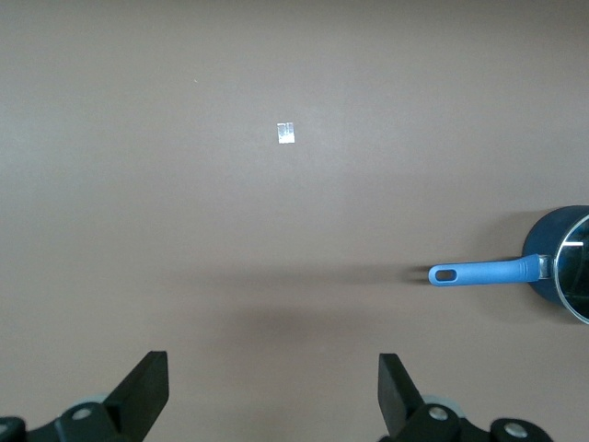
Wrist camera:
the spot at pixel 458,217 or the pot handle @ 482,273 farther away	The spot at pixel 458,217
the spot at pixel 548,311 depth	564mm
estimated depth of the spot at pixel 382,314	572mm
